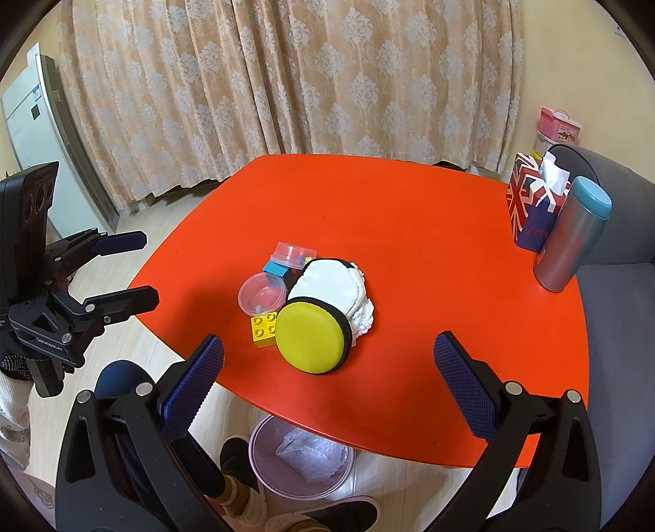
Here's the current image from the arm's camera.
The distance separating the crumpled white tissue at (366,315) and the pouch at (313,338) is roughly 2.4 inches.
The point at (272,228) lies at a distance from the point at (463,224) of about 12.4 inches.
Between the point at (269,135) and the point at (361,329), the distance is 45.8 inches.
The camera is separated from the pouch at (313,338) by 8.6 inches.
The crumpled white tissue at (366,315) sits 9.8 inches from the camera.
